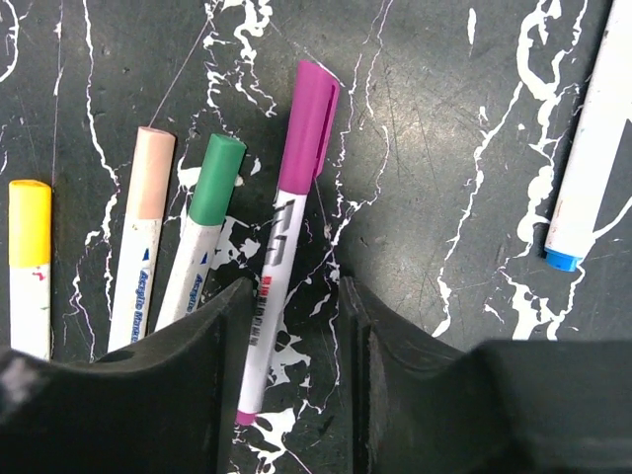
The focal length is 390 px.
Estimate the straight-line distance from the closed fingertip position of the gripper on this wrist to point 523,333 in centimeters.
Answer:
9.6

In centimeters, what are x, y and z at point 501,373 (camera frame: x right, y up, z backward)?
(1.6, -1.2, -3.4)

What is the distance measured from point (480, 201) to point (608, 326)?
78mm

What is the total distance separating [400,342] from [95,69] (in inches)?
5.14

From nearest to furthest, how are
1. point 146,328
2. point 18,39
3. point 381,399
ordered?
point 381,399 < point 18,39 < point 146,328

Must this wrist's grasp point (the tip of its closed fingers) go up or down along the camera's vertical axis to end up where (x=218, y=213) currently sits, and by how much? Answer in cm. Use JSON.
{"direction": "up", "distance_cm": 2.6}

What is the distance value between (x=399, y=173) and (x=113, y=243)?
0.363 feet

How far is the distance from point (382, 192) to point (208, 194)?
2.41 inches

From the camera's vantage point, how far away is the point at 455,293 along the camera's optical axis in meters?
0.153

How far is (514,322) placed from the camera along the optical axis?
0.513 ft

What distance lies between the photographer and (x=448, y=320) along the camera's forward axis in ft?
0.513

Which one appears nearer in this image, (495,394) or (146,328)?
(495,394)

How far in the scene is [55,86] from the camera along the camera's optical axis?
5.17 inches

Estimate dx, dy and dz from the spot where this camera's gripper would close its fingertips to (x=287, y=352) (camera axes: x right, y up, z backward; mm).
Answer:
(-4, -29, -12)

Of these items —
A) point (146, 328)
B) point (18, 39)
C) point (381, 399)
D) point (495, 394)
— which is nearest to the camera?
point (495, 394)

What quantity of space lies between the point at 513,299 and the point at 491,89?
0.264 feet

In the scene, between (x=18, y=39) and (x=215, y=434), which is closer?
(x=215, y=434)

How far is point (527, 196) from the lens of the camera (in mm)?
142

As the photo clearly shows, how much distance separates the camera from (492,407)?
0.118ft

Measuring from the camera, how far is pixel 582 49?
12.7 centimetres

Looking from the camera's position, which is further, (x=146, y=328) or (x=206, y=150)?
(x=146, y=328)

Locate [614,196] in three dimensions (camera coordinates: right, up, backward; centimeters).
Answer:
(11.0, 1.6, -14.1)

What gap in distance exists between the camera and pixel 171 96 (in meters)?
0.132

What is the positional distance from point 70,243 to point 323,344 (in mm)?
106

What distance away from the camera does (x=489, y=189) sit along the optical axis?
0.462 ft

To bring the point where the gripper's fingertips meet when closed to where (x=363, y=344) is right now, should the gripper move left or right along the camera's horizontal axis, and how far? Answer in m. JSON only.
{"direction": "right", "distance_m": 0.019}

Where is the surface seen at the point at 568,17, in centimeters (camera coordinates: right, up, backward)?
(8.2, 7.2, -12.5)
